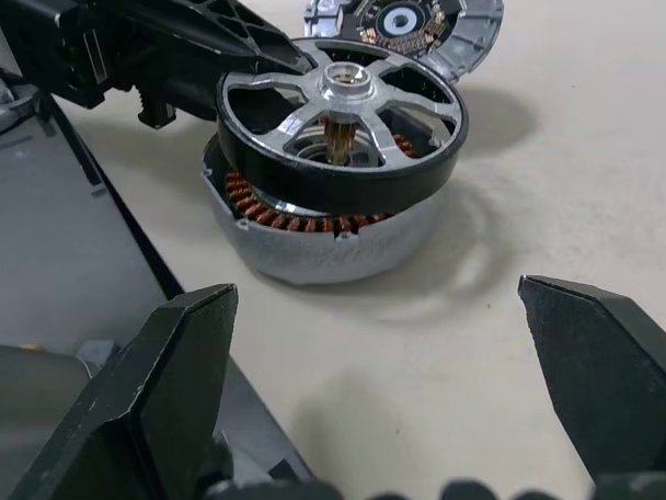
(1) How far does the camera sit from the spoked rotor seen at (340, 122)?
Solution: Around 13 cm
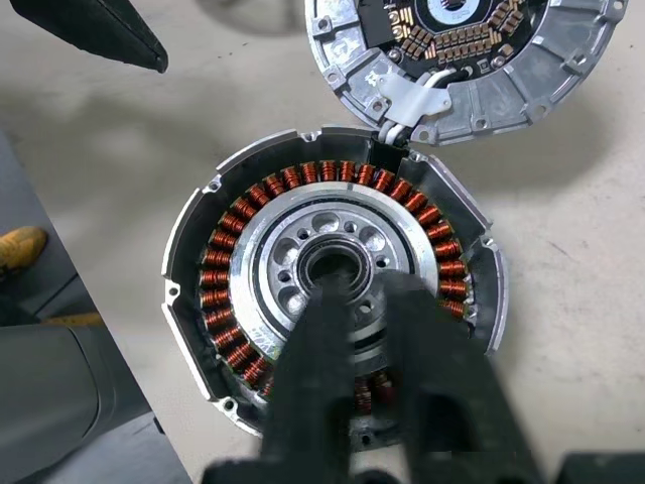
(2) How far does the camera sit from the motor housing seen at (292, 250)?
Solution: Around 12 cm
